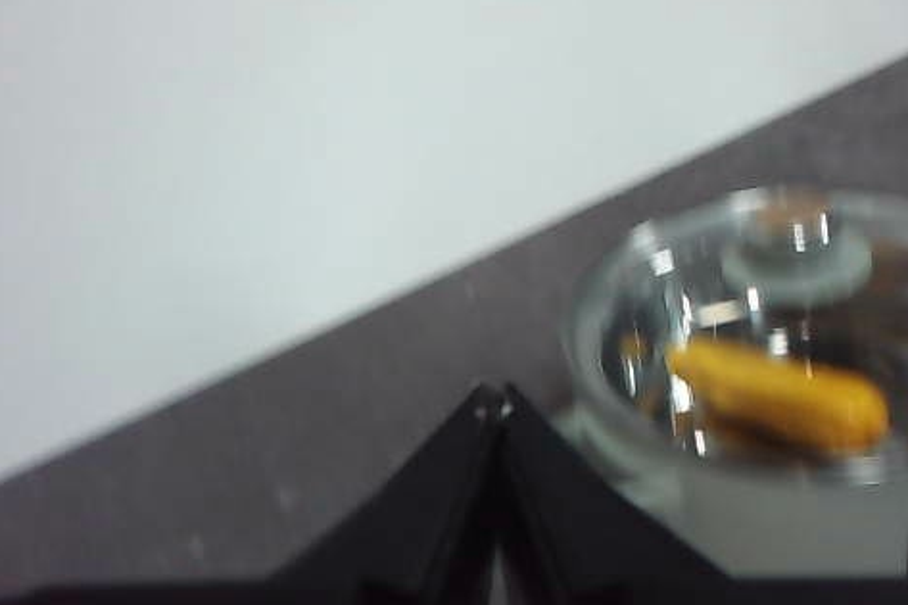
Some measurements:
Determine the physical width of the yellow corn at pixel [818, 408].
~4.1 cm
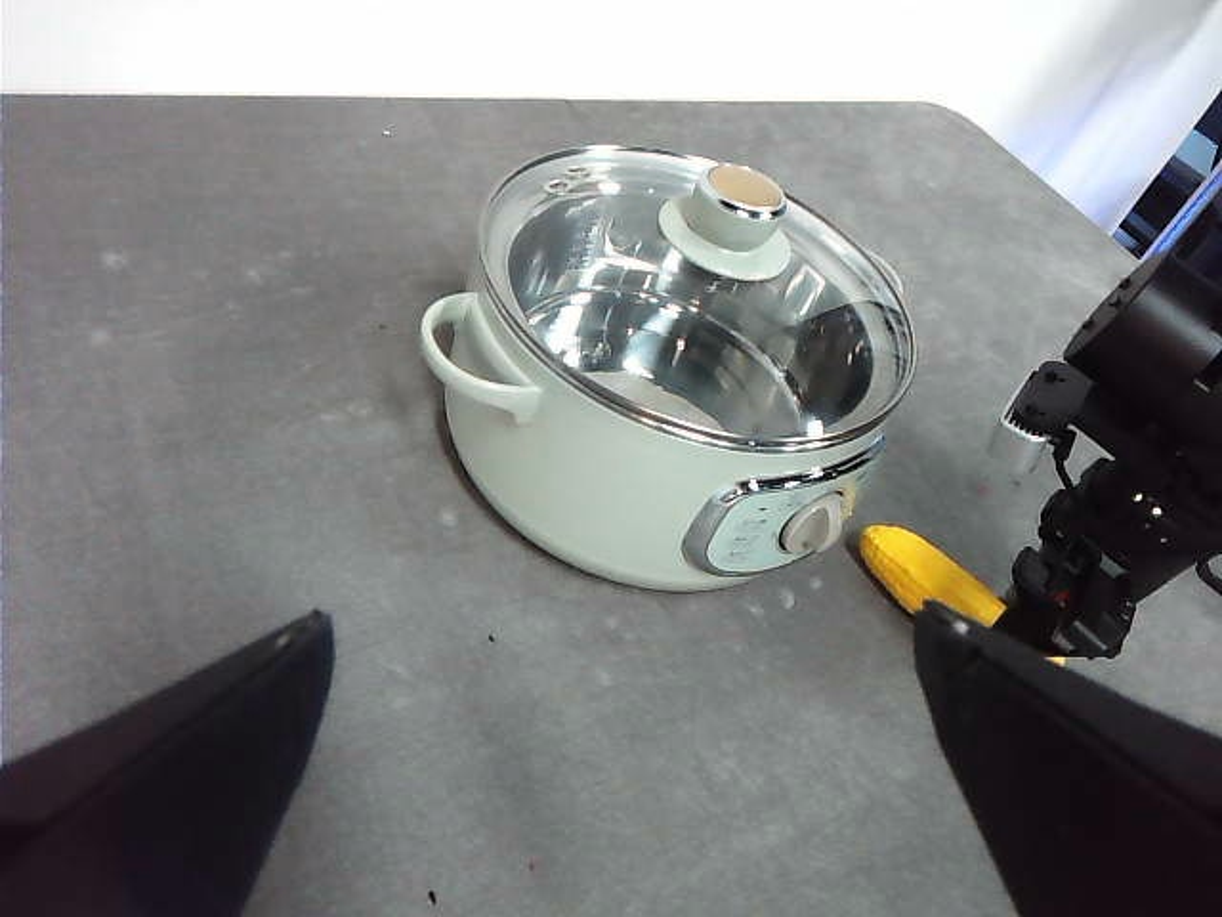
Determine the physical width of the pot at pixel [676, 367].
~22.0 cm
